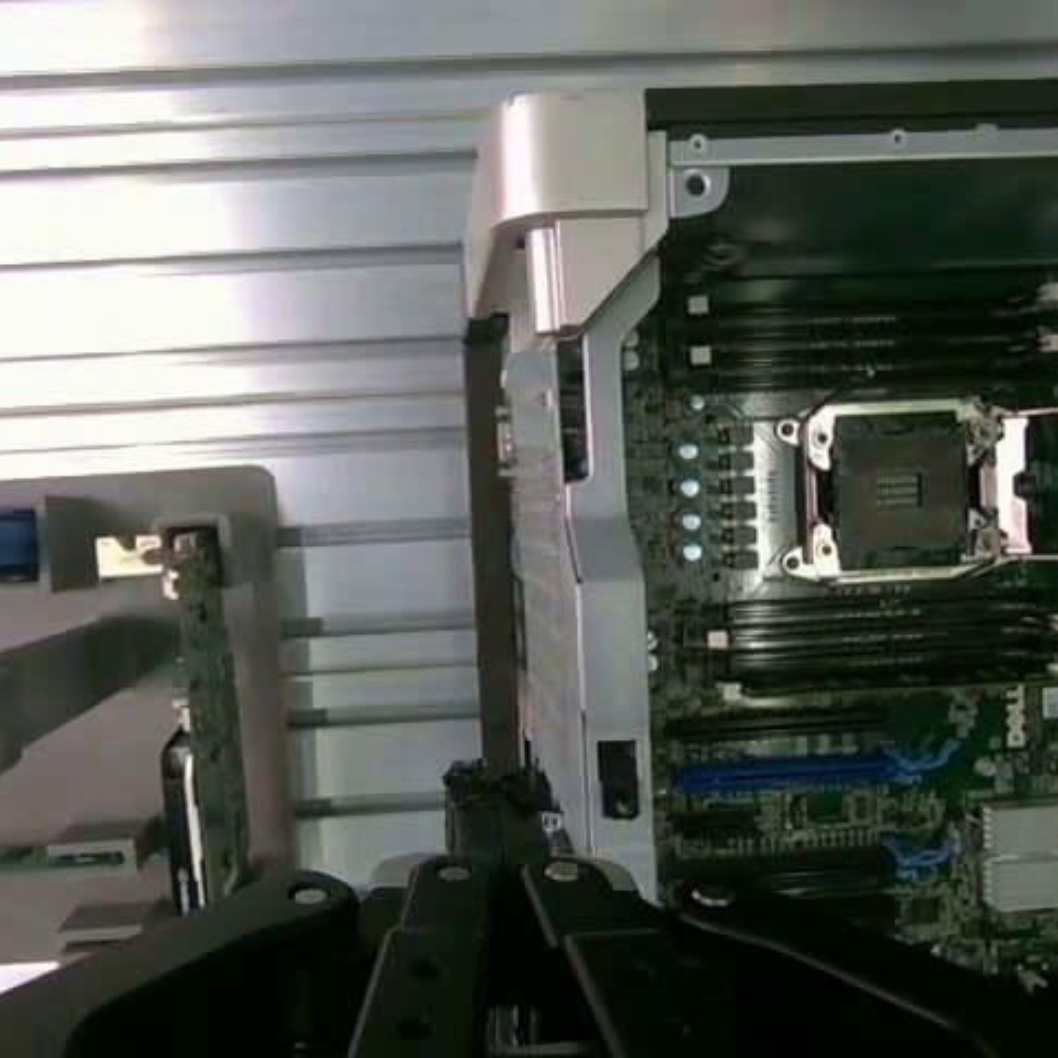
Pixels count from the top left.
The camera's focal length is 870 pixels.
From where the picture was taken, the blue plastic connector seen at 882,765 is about 14.2 inches away.
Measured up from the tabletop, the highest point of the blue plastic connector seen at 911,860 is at 1.2 inches.
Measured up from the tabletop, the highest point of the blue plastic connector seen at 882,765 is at 1.3 inches.
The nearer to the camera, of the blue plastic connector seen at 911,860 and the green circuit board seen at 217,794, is the green circuit board.
